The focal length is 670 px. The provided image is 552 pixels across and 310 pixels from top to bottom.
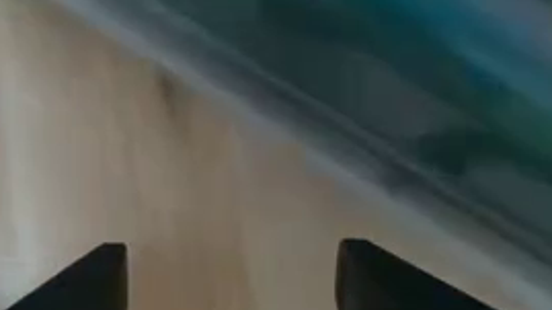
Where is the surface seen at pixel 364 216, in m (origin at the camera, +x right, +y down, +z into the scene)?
(0.017, 0.012, 0.134)

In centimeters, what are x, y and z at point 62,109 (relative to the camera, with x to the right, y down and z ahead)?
(-4.2, -0.9, 12.7)

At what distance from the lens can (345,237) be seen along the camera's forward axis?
0.434 ft

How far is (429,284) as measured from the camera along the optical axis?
9.0 centimetres

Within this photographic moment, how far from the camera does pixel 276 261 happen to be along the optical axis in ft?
0.424

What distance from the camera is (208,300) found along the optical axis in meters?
0.125

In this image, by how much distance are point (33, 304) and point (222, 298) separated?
53 mm

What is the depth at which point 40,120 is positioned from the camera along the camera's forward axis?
126 millimetres

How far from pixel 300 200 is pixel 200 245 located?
0.85 inches

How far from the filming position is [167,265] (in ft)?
0.410

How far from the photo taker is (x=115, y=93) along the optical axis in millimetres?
130

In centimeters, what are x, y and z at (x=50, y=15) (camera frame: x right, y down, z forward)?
(-4.6, -2.8, 13.0)

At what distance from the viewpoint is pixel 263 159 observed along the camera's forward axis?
0.133 m

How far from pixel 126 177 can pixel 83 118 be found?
1.5 cm

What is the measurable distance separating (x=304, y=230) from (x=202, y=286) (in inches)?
0.89

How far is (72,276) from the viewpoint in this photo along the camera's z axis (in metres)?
0.087

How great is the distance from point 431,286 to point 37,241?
0.072 m
